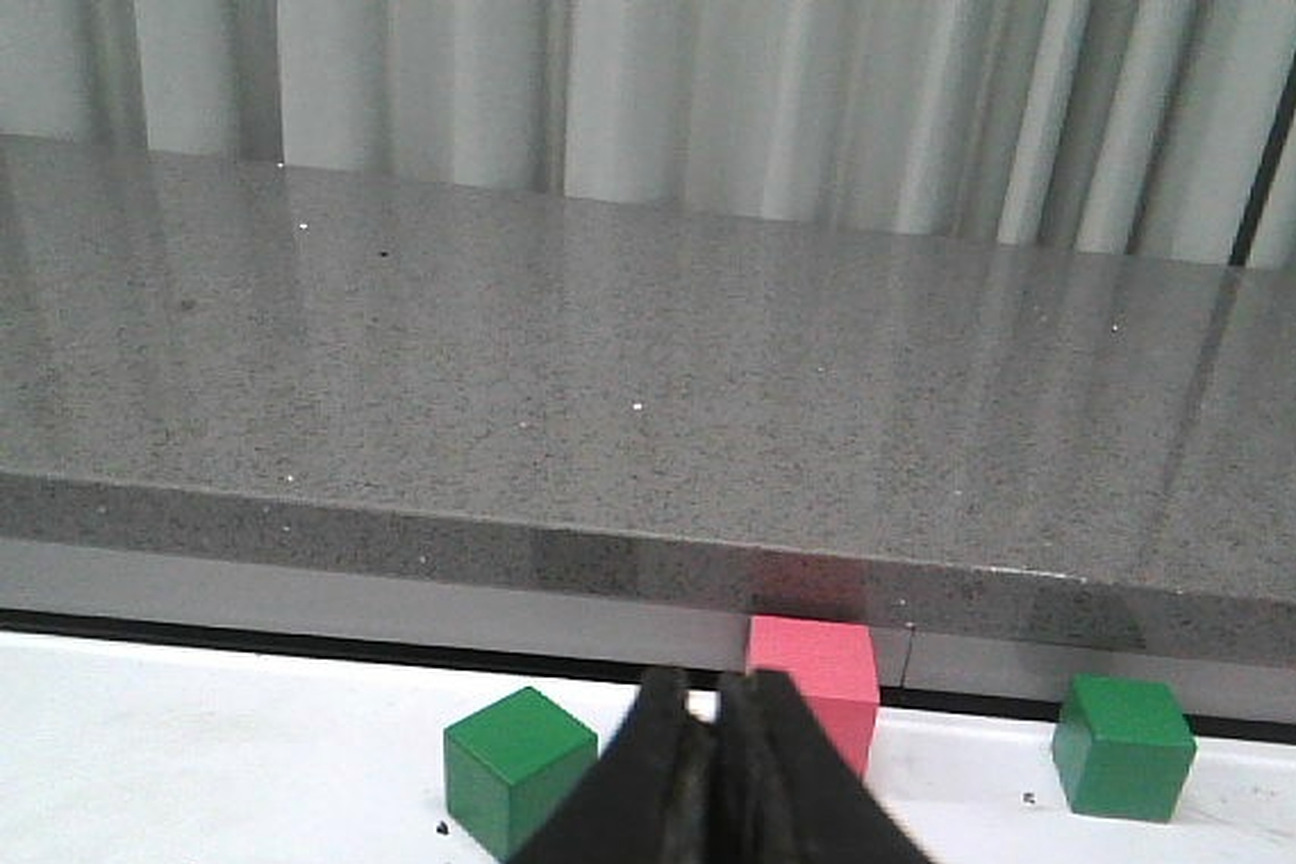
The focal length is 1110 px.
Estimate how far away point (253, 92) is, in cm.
111.0
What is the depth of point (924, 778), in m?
0.55
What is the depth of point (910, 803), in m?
0.54
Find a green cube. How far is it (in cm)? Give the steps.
Pixel: (1124, 749)
Edges: (1053, 740), (1193, 757)
Size in the image = sqrt((1193 - 1053)**2 + (757 - 740)**2) = 141 px
Actual size ~ 6.7 cm
Depth = focal length * actual size / size in the image = 1110 * 6.7 / 141 = 52.7 cm
